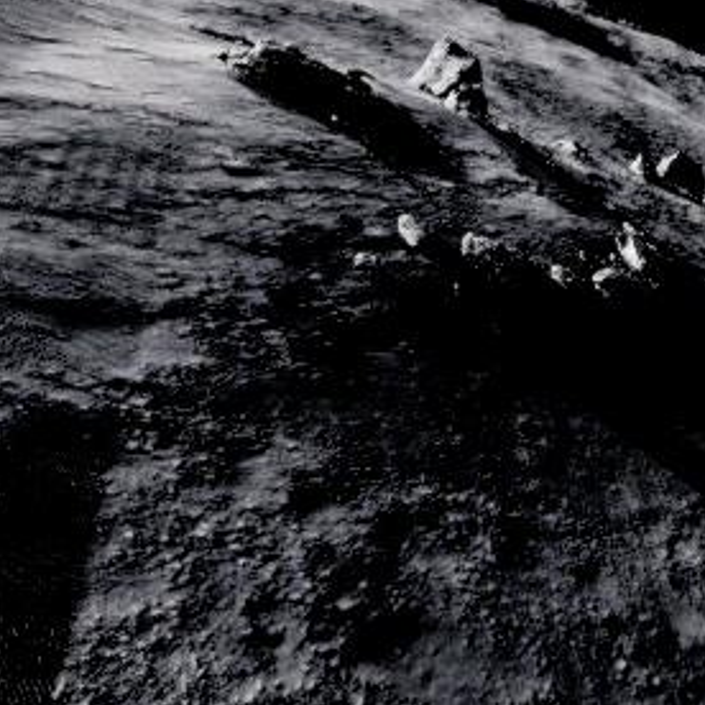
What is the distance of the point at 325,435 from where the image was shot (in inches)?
457

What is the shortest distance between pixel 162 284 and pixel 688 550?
9.19 m

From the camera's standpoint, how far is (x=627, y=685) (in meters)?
10.1

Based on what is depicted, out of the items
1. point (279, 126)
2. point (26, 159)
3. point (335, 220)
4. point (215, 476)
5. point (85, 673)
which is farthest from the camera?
point (279, 126)

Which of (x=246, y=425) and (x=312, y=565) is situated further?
(x=246, y=425)

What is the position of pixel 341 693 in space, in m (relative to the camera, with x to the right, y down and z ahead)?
(-0.04, 2.90, 8.07)

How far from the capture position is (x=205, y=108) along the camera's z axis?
61.6 feet

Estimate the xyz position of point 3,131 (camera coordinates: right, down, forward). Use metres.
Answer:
(-6.02, -3.95, 14.45)

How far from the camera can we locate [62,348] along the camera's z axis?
10.6 meters

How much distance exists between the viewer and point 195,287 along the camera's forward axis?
13246 mm

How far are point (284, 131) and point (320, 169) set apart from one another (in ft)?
6.01

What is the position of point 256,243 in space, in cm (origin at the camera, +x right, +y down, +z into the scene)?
(-170, -208, 1505)

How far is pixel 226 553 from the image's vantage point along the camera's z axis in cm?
893

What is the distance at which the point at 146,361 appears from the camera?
11194 mm

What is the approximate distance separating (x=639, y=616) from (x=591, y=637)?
1.15 m

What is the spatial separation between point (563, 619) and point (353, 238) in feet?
27.8

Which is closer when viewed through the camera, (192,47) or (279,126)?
(279,126)

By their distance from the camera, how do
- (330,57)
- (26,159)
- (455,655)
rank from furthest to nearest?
1. (330,57)
2. (26,159)
3. (455,655)

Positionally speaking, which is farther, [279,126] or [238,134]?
[279,126]

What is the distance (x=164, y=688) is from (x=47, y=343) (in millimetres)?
4739

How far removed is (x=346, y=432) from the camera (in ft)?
38.8

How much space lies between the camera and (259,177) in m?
17.0

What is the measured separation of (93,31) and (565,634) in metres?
19.6
